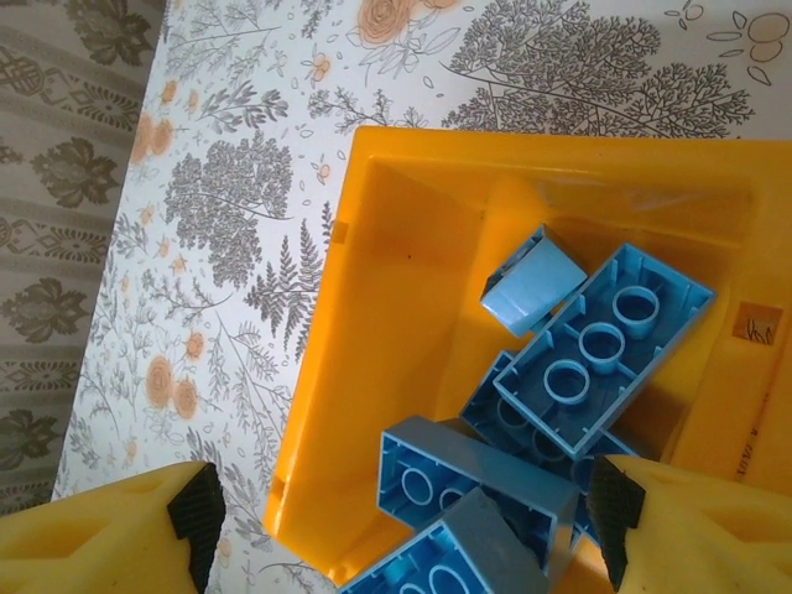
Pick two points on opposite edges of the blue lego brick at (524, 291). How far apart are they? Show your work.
Actual size ≈ 3.1 cm
Edge pixels: (497, 319), (564, 252)
Size in pixels = √((564 − 497)² + (319 − 252)²) = 95 px
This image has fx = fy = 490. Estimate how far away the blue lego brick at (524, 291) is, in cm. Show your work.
Depth = focal length × actual size ÷ size in pixels = 490 × 3.1 ÷ 95 = 16.0 cm
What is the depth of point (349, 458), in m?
0.18
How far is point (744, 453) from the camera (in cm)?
8.8
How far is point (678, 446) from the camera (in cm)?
9.5
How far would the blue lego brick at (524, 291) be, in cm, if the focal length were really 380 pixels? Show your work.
Depth = focal length × actual size ÷ size in pixels = 380 × 3.1 ÷ 95 = 12.4 cm
